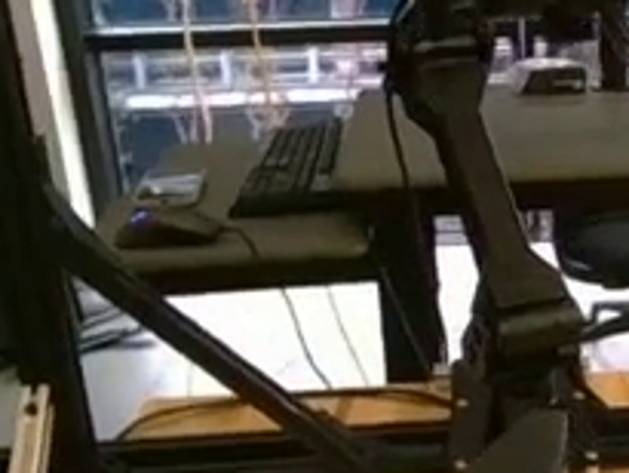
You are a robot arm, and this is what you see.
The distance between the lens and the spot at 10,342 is 3 ft.
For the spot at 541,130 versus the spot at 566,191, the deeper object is the spot at 541,130.
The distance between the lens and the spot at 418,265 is 4 ft.
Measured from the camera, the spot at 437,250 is 4 ft away.
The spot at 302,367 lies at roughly 4 ft from the camera.
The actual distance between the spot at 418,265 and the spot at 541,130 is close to 1 ft.
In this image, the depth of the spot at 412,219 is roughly 4 ft.
